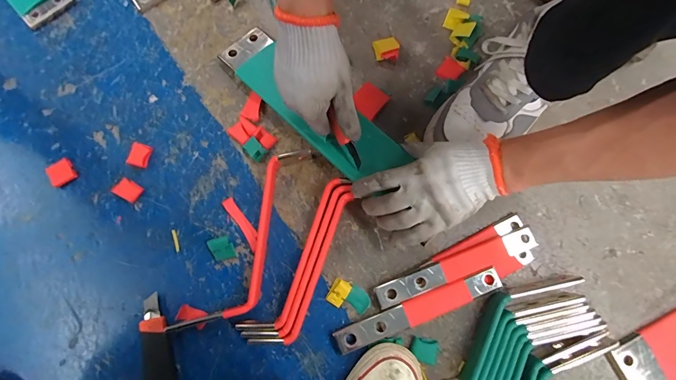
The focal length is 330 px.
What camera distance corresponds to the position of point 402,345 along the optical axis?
1.357 feet

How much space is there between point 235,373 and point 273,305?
0.09 metres

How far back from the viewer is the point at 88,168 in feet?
1.51

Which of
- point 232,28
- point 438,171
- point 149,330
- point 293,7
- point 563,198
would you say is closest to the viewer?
point 293,7

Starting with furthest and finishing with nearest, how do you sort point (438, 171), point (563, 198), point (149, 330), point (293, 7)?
point (563, 198) > point (149, 330) > point (438, 171) > point (293, 7)

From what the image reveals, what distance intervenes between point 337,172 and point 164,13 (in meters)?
0.37

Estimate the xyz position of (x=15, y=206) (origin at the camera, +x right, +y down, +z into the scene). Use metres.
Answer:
(-0.433, 0.022, 0.445)

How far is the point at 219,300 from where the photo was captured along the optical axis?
427 mm

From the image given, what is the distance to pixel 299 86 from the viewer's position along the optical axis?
0.35m

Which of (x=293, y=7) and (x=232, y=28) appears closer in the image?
(x=293, y=7)

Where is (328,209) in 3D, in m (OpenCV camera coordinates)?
(-0.012, 0.025, 0.428)

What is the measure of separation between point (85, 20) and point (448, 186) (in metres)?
0.58

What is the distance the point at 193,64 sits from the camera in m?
0.50

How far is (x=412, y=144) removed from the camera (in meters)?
0.42

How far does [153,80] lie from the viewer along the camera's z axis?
0.49 m

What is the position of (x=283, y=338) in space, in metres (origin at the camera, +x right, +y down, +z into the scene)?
(-0.065, 0.177, 0.394)

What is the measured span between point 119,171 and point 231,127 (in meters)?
0.16

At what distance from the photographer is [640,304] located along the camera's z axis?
0.42 metres

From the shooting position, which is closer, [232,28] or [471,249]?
[471,249]

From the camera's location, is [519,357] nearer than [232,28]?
Yes

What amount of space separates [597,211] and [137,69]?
2.253ft

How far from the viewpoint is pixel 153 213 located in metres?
0.45

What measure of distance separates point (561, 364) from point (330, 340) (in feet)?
0.90
